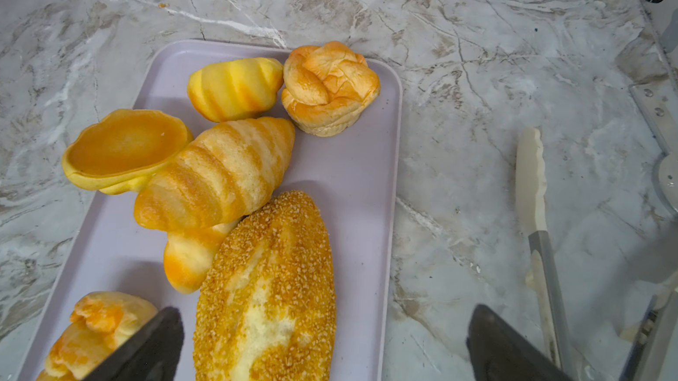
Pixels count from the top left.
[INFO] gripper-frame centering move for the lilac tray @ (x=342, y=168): right by 0.7 inches / down by 1.9 inches
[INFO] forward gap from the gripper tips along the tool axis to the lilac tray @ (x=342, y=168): 7.0 inches
